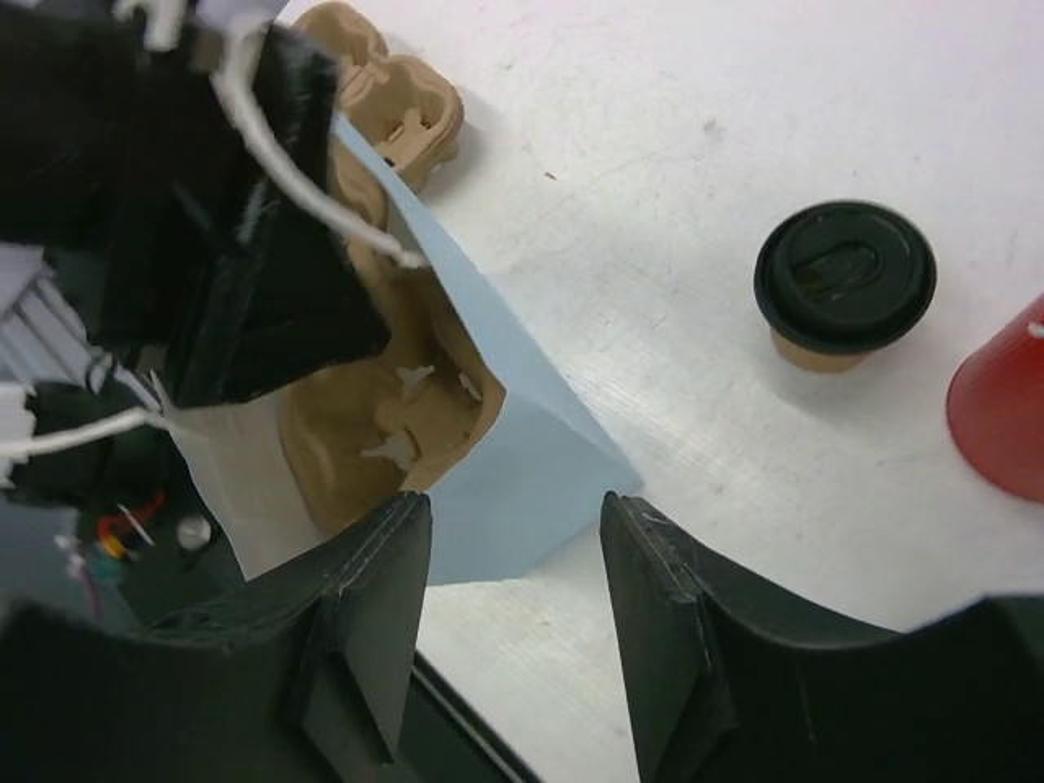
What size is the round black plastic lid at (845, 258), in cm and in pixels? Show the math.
Actual size ≈ 8.1 cm
Edges: (845, 203), (845, 353)
Size in pixels = 353 - 203 = 150 px
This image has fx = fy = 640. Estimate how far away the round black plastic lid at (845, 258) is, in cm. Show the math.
Distance from the camera = focal length × actual size / size in pixels = 640 × 8.1 / 150 = 34.6 cm
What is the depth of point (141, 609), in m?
0.532
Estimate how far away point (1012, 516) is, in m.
0.367
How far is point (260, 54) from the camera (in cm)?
13.8
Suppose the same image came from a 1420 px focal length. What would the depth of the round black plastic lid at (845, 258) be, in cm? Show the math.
Distance from the camera = focal length × actual size / size in pixels = 1420 × 8.1 / 150 = 76.7 cm
